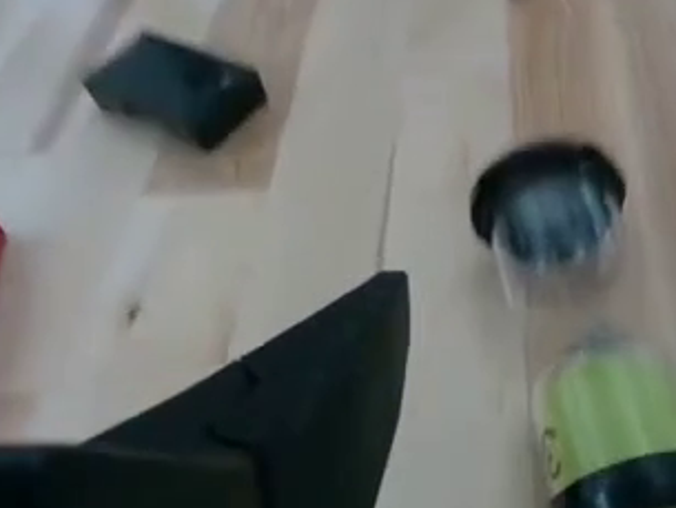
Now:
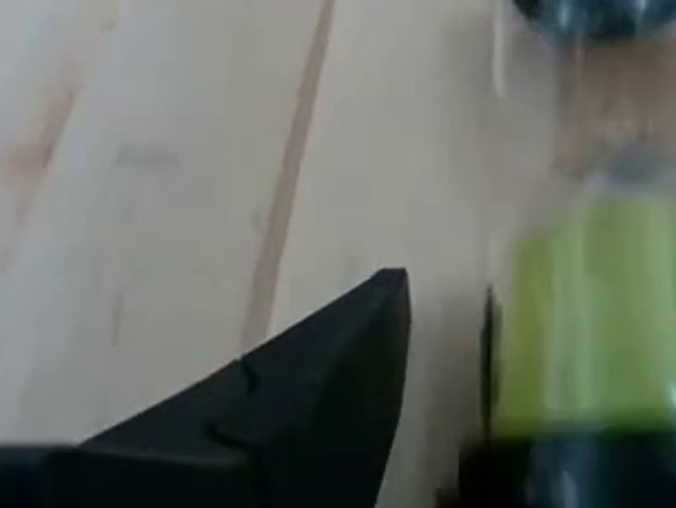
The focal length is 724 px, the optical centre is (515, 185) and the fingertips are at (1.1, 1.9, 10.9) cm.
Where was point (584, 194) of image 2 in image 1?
[575, 361]
